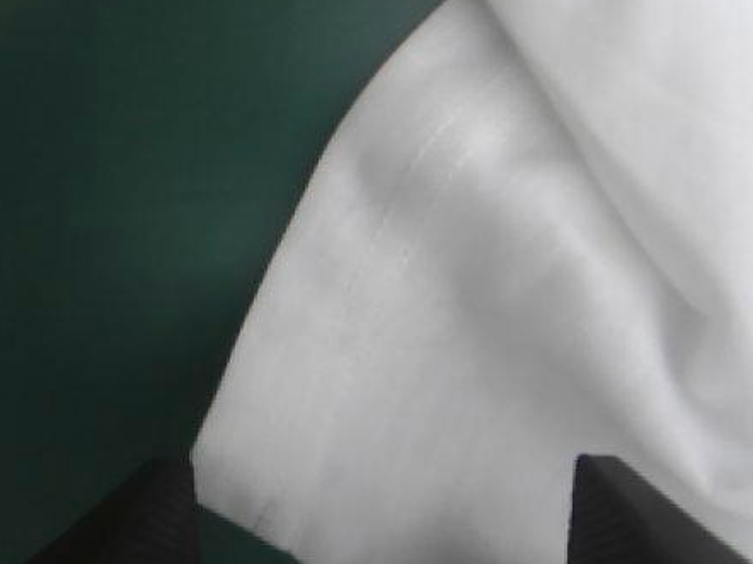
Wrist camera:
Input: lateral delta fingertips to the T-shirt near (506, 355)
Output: Right 0.022 metres
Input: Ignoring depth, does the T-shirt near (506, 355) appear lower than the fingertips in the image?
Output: No
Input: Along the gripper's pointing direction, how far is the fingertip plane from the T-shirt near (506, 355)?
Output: 0.027 metres
